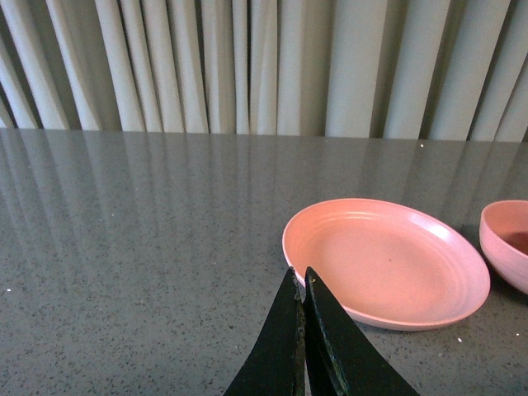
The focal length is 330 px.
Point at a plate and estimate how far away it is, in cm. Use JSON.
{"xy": [398, 268], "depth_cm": 33.7}
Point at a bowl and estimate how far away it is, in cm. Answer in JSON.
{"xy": [505, 218], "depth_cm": 36.2}
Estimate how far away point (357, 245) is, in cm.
37.0
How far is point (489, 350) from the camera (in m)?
0.259
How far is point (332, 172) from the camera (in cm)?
56.4
